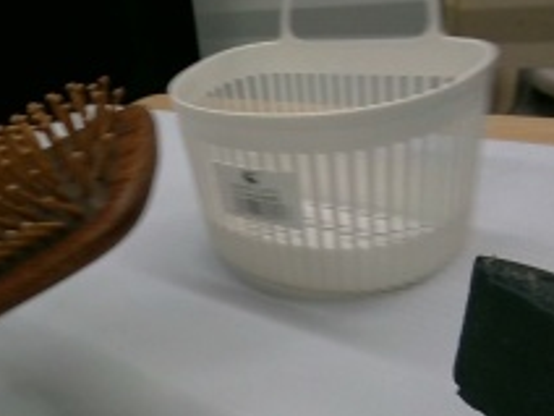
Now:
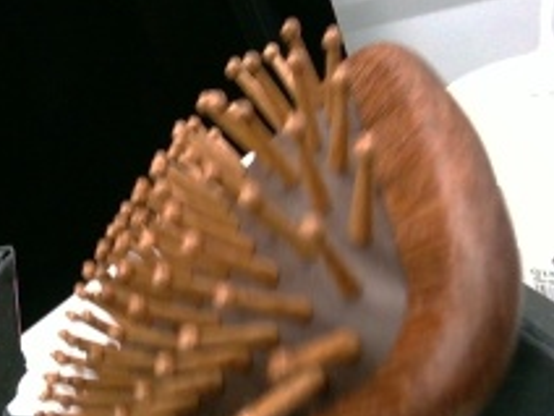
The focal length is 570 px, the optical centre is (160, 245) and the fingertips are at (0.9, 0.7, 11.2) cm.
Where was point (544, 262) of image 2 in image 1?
[238, 178]
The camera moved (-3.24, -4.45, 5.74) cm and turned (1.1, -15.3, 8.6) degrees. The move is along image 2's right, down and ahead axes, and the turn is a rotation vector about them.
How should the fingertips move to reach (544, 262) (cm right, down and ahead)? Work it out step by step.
Same point in image 1: (238, 178)
Lens distortion: small
Without the rotation = (238, 178) rotated by (-1.1, 15.3, -8.6) degrees = (391, 161)
Shift in x = 391 - 544 = -153 px
Pixels from centre = 391 - 160 = 231 px
Depth = (focal length · move right - pixels from centre · move ahead) / shift = (570 · (-3.24) - 231 · 5.74) / (-153) = (-1846.8 - 1325.94) / (-153) = -3172.74 / (-153) = 20.7 cm
Right of the camera ≈ 14.1 cm
Down from the camera ≈ 0.6 cm
From the fingertips = (right, down, depth) - fingertips = (14.1, 0.6, 20.7) - (0.9, 0.7, 11.2) = (13.2, -0.1, 9.5) cm
Is that point where the fingertips would close? no
